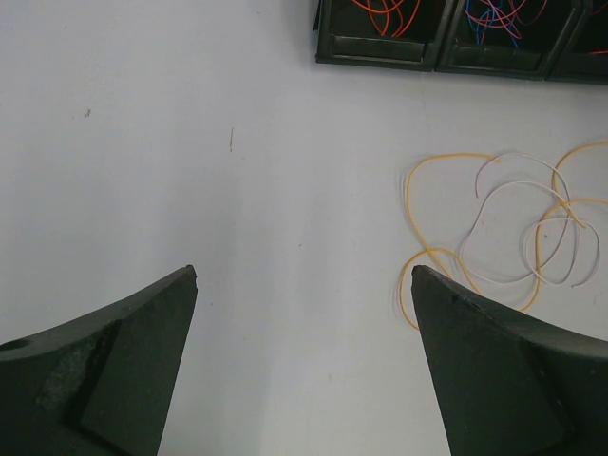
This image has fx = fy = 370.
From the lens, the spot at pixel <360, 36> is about 35.1 cm away.
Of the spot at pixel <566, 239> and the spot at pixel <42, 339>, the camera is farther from the spot at pixel <566, 239>.
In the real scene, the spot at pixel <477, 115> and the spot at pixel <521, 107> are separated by 5.4 cm, point to point.
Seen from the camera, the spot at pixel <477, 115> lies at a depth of 39.8 cm.
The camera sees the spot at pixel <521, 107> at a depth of 40.6 cm.
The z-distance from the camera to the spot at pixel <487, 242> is 37.6 cm.
